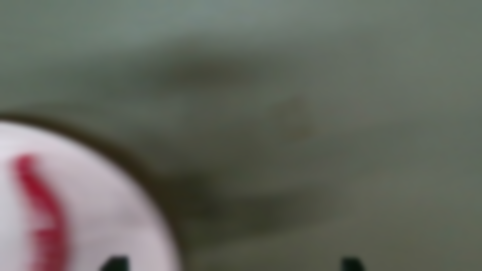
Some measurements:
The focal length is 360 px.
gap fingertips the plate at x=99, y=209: 11 centimeters
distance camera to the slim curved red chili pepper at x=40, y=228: 22 centimeters
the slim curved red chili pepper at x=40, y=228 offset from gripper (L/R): 13 centimeters left
